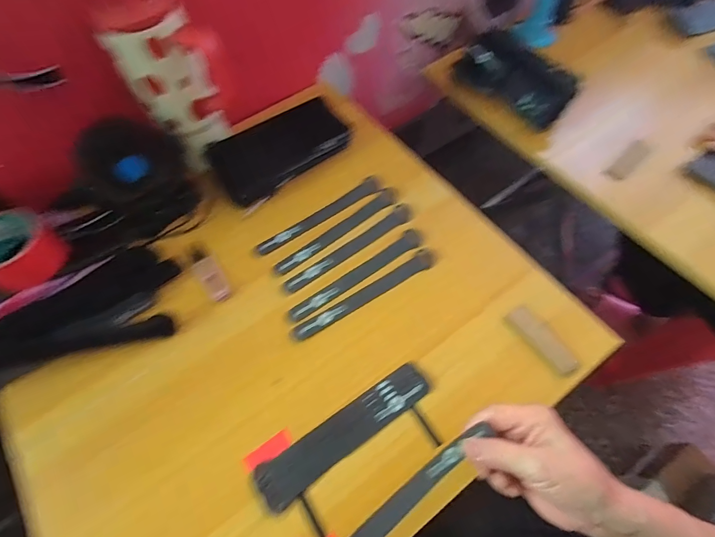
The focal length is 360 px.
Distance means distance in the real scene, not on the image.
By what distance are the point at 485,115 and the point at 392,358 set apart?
47.4 cm

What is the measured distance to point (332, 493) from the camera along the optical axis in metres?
0.351

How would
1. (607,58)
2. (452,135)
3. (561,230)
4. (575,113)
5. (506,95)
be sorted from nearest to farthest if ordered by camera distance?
1. (506,95)
2. (575,113)
3. (607,58)
4. (452,135)
5. (561,230)

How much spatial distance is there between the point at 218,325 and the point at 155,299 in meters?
0.086

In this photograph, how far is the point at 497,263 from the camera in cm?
45.2

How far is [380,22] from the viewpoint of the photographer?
0.642 metres

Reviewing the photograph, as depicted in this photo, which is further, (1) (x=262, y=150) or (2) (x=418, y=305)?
(1) (x=262, y=150)

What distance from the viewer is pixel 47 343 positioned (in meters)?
0.419

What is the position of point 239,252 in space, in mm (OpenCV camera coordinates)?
(-159, -21, 489)

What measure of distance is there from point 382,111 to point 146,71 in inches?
19.34

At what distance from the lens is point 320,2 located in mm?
605

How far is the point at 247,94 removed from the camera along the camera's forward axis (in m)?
0.653

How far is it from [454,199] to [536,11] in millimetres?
469

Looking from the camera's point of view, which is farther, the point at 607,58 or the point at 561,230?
the point at 561,230

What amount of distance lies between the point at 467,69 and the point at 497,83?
5.7 cm

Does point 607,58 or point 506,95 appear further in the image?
point 607,58

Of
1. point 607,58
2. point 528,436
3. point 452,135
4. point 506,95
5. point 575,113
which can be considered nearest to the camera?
point 528,436

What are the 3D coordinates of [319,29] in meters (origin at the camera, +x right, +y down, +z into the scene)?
(-0.065, -0.416, 0.637)

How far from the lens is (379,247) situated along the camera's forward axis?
18.23 inches

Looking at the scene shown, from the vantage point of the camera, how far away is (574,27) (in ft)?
2.479

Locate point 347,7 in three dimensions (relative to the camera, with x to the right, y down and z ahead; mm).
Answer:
(-17, -439, 617)

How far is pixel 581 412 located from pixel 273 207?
2.920 feet

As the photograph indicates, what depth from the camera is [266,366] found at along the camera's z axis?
0.419 metres
